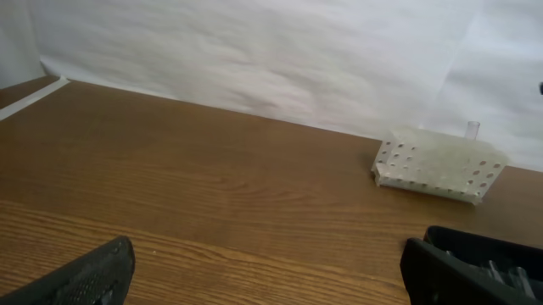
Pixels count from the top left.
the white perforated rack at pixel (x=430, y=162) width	4.1 inches.
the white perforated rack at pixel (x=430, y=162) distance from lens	17.8 inches.
